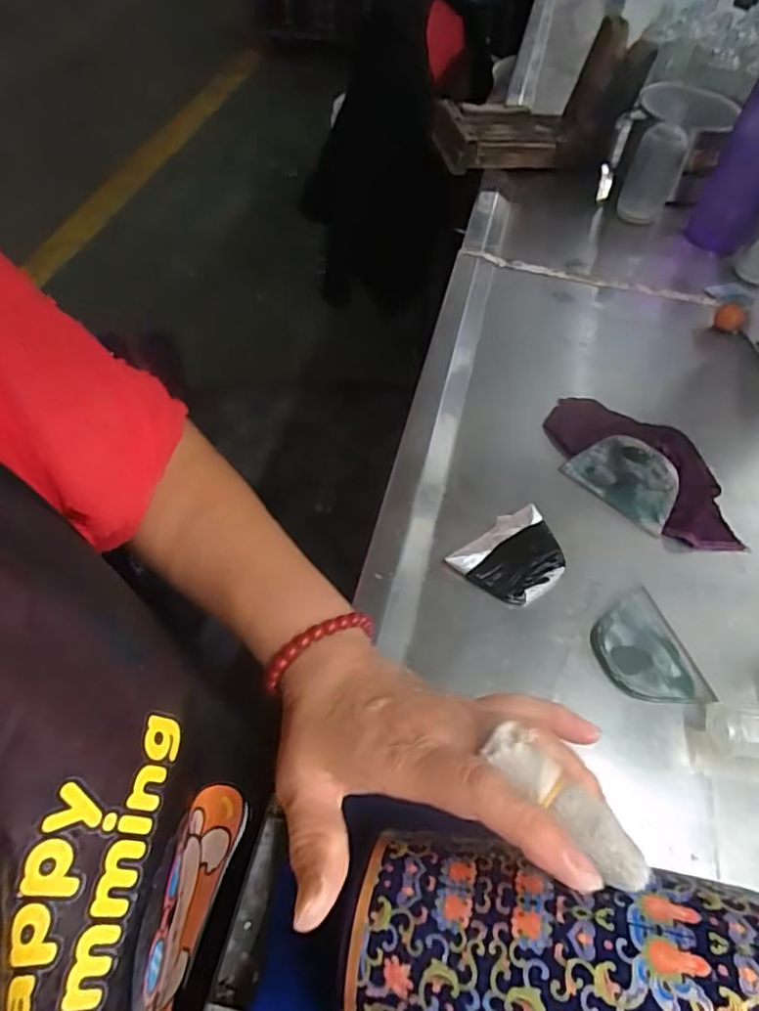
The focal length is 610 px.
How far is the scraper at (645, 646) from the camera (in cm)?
40.3
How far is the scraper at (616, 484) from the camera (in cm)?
48.1
